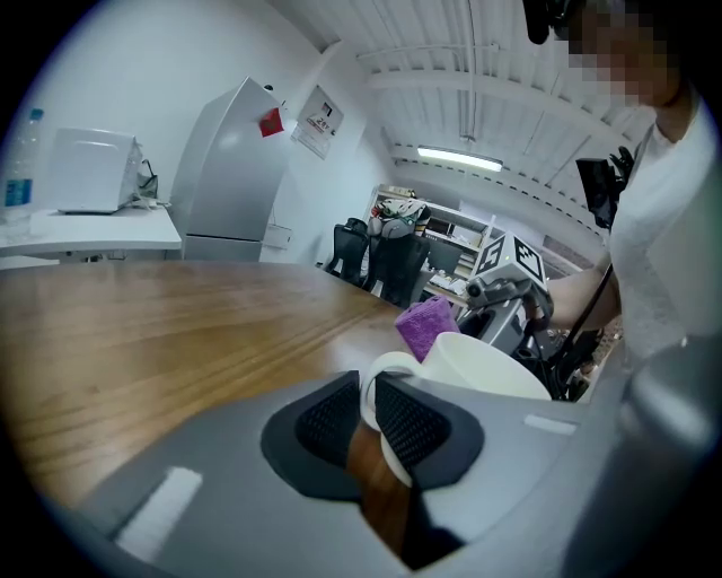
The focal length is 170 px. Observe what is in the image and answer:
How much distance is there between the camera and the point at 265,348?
0.16m

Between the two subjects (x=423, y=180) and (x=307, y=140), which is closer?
(x=307, y=140)

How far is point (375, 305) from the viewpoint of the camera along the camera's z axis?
434mm

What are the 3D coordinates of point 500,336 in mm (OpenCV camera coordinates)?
(127, 46, 132)

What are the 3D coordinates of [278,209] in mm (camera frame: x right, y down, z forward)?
(-790, -714, 1374)

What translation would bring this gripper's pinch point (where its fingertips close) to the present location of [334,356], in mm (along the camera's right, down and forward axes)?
(-44, 29, 85)

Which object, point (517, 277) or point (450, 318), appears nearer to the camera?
point (450, 318)

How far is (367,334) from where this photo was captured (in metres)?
0.27

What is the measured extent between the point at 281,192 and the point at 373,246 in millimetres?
983

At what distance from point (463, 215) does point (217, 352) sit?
2935mm

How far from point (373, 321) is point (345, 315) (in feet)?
0.19

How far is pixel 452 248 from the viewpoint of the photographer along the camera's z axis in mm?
2138

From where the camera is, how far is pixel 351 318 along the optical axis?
310 mm

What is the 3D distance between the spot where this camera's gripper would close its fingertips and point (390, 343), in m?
0.17

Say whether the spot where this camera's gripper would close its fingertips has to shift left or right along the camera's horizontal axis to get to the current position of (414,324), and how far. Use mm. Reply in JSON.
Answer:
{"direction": "right", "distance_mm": 35}

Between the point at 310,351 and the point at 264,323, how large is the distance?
0.07 metres

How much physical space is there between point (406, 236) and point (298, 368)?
1119 mm

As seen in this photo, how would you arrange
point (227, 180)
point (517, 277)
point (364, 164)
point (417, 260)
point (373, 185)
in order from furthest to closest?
point (373, 185) > point (364, 164) > point (417, 260) > point (227, 180) > point (517, 277)

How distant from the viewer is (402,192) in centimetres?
262.2

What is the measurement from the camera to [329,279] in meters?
0.52

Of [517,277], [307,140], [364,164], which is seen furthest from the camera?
[364,164]

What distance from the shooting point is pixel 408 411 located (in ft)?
0.23

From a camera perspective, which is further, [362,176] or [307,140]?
[362,176]

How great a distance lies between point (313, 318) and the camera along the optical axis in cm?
25.9

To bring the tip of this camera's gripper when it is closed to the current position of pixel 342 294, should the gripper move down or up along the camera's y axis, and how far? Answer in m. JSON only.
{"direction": "up", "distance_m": 0.037}

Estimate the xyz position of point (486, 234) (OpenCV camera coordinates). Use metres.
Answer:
(1.827, -0.801, 2.172)

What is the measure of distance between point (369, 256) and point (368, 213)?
5.817ft
